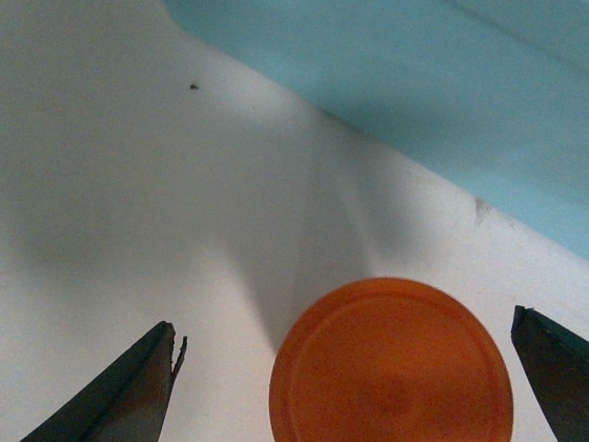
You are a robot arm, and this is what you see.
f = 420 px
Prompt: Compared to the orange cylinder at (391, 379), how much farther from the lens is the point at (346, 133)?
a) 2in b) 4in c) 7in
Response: b)

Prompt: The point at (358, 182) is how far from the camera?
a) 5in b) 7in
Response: b)

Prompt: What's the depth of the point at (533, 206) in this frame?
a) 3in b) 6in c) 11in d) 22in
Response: b)

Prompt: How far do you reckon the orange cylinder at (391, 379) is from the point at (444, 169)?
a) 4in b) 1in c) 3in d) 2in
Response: a)

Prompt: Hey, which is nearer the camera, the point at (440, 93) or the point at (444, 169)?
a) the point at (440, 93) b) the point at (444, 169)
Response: a)

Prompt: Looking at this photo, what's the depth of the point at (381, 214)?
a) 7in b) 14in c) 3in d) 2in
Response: a)

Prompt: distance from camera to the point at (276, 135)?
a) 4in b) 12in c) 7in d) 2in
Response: c)

